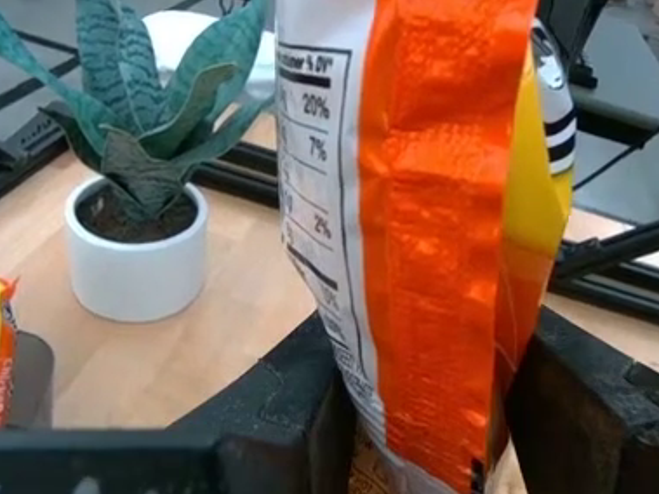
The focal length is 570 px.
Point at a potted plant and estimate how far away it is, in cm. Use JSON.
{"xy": [143, 206], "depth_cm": 39.6}
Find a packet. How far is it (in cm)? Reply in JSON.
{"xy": [426, 214], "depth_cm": 5.9}
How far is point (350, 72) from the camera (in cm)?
5.7
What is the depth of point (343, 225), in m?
0.064
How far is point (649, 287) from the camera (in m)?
0.590
